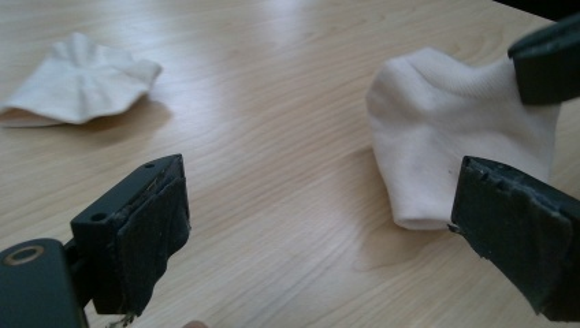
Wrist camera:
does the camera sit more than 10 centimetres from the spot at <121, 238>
no
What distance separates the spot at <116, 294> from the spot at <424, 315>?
12.4 centimetres
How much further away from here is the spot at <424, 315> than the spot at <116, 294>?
6.7 centimetres
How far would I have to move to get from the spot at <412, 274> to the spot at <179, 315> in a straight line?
10.8 centimetres
